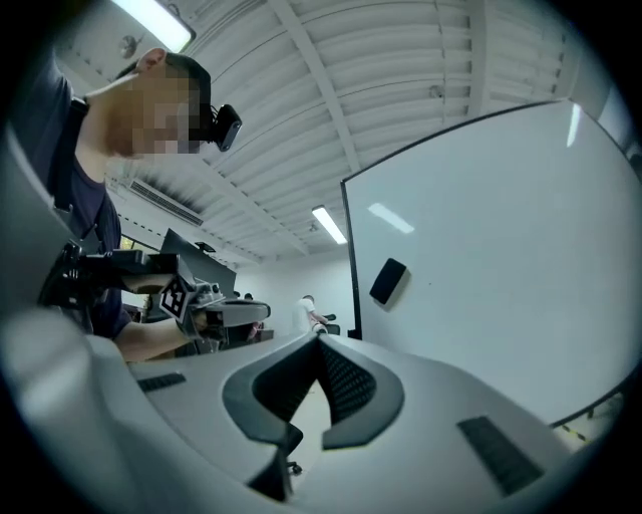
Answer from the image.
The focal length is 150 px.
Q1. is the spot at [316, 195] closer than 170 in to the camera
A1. yes

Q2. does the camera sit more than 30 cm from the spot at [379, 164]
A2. yes

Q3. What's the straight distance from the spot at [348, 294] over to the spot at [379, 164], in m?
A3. Close to 3.200 m.

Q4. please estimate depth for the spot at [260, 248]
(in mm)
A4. The camera is 4209 mm from the spot at [260, 248].

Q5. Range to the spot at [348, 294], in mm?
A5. About 3401 mm.

